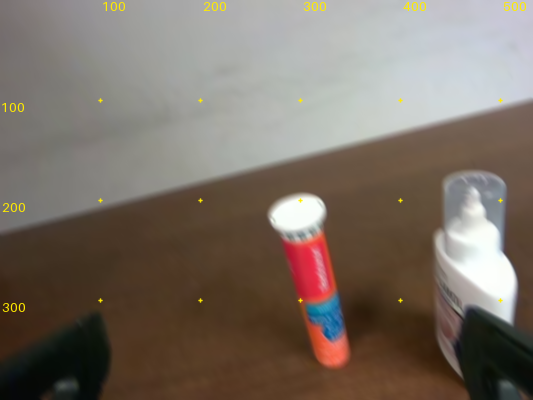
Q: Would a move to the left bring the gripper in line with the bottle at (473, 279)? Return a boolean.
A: false
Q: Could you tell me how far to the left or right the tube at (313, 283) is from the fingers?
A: It comes to 1.8 centimeters to the right.
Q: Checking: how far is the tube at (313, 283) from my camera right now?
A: About 23.2 centimeters.
